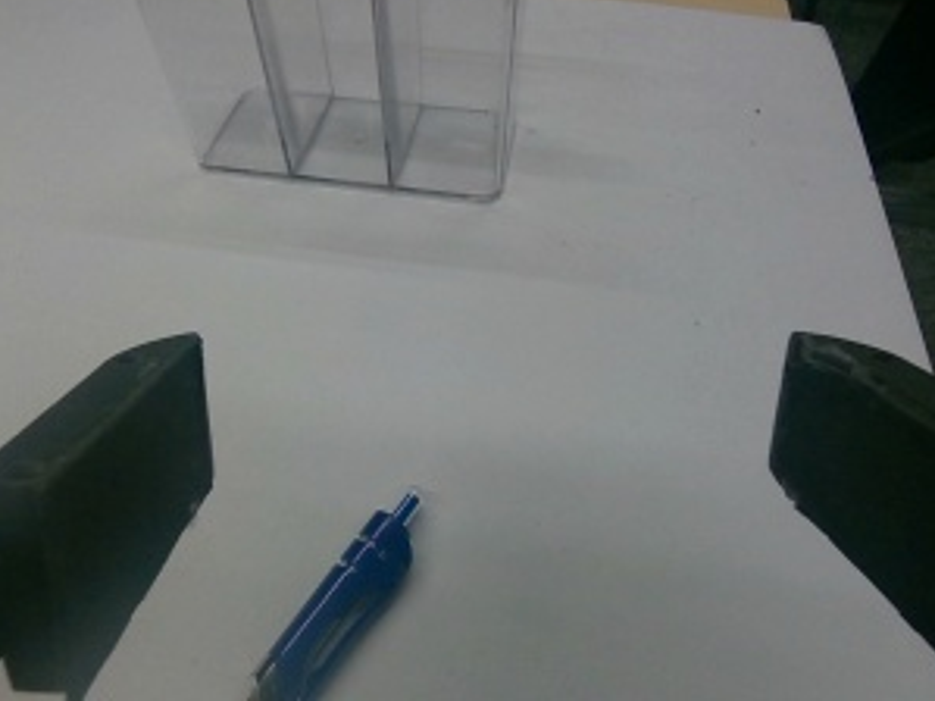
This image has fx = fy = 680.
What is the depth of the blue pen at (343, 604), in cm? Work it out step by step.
True span ≈ 1.3 cm
Endpoints: (321, 587), (363, 619)
Span in the image = √((363 - 321)² + (619 - 587)²) = 53 px
Distance from the camera = focal length × true span / span in the image = 680 × 1.3 / 53 = 16.7 cm
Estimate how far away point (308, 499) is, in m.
0.191
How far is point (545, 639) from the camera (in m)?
0.166
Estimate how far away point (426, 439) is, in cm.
20.1
